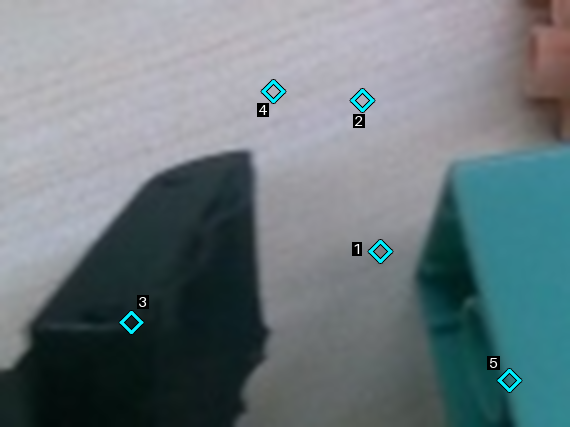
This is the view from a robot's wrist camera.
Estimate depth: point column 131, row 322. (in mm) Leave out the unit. 68
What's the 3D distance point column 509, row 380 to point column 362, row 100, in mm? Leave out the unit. 61
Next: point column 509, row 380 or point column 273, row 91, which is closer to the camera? point column 509, row 380
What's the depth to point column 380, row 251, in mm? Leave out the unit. 121
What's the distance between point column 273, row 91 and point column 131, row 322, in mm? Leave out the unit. 67
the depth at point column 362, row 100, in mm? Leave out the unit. 129
